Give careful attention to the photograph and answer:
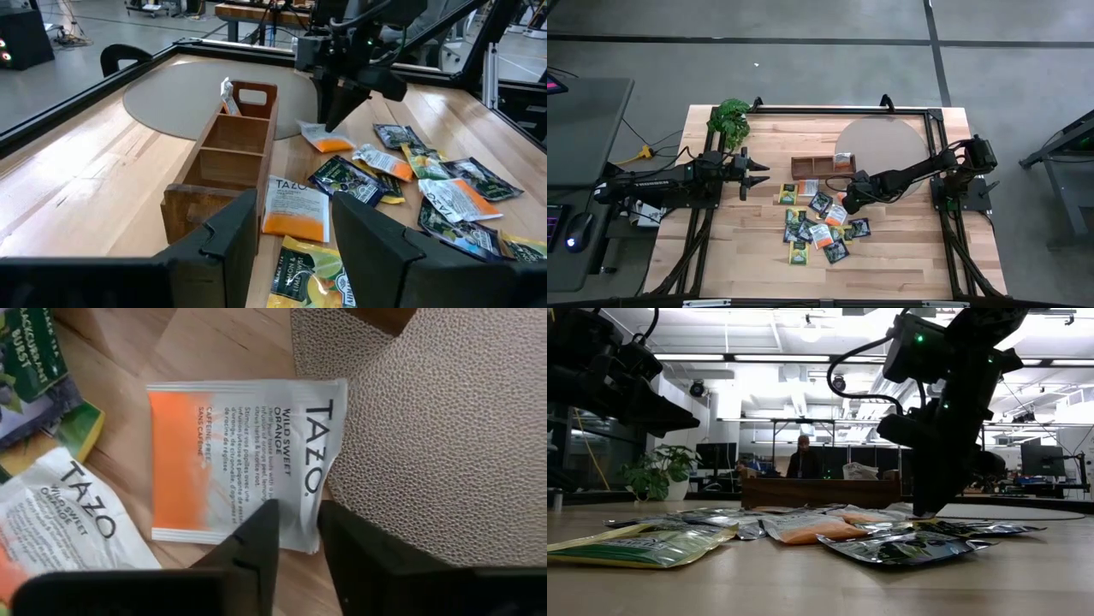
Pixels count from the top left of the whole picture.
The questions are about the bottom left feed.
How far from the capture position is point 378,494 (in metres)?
0.093

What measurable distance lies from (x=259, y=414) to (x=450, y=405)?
6.2 cm

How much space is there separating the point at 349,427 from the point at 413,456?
0.023 metres

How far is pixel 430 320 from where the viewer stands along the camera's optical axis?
0.088m

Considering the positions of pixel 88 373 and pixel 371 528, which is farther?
pixel 88 373

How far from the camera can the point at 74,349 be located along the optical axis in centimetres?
10.2

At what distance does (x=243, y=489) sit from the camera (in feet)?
0.316

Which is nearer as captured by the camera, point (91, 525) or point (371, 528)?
point (371, 528)

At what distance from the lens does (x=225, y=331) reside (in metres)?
0.095

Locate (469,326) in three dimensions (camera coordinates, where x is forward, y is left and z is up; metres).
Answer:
(0.086, -0.060, 0.043)

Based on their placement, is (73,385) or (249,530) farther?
(73,385)

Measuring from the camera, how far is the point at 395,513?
0.303 ft

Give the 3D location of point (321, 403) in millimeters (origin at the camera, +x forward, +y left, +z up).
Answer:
(95, -15, 20)

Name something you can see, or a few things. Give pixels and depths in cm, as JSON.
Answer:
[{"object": "orange-white sachet", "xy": [248, 462], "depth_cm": 9.6}]

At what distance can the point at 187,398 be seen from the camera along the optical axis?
0.317 ft

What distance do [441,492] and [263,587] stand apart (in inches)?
2.58

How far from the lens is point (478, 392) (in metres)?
0.087

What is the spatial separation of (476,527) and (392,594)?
5.3 cm
